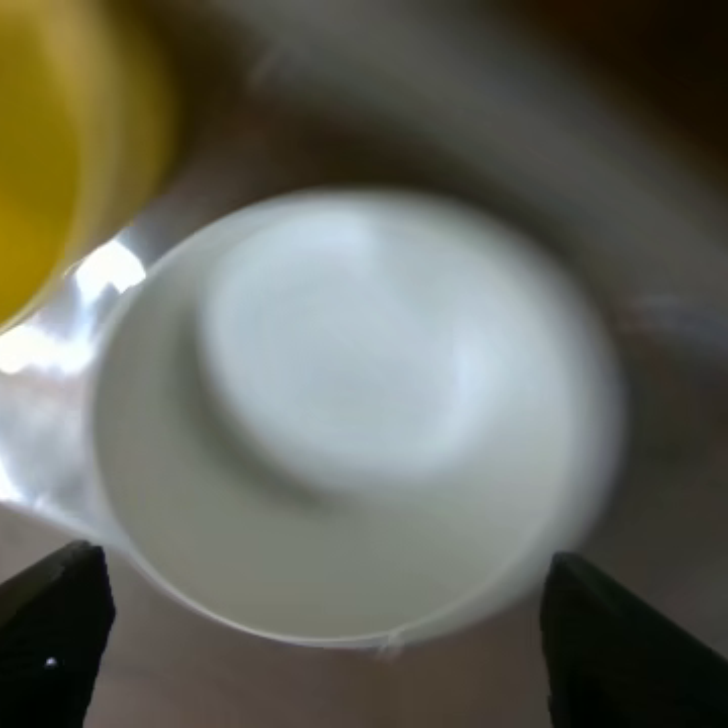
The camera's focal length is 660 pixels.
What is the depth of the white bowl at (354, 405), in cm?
20.7
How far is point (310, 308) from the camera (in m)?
0.191
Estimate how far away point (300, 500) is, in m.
0.216
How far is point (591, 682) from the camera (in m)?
0.079
